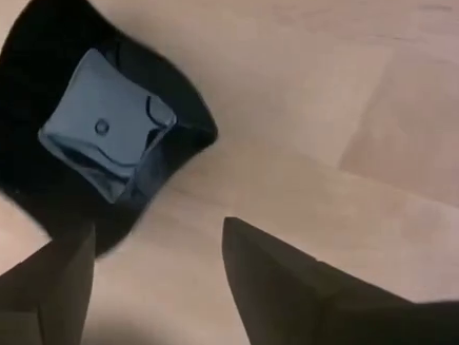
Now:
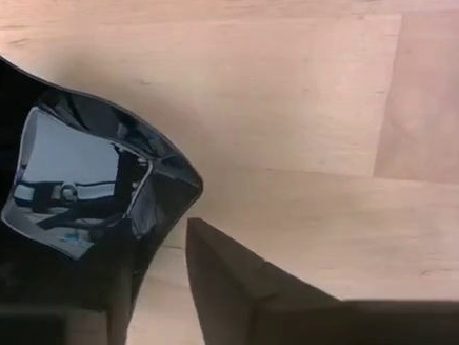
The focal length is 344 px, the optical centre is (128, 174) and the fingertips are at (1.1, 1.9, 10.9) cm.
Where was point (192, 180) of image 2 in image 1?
[207, 128]
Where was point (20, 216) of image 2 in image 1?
[53, 140]
